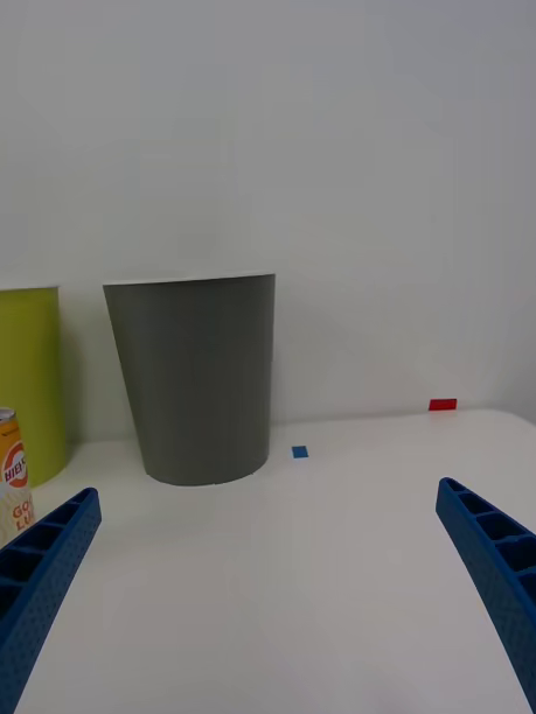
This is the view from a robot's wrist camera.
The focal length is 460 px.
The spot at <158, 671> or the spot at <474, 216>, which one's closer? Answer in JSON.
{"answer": "spot at <158, 671>"}
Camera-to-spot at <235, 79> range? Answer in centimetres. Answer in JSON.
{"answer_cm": 58.3}
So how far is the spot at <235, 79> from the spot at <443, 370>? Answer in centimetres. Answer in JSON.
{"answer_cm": 49.9}
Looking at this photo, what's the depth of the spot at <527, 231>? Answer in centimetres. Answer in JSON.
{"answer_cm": 65.9}
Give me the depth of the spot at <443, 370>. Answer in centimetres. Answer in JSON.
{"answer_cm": 70.0}
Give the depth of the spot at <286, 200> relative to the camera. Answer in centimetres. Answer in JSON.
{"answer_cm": 62.5}
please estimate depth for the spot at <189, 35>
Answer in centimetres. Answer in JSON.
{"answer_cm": 56.6}
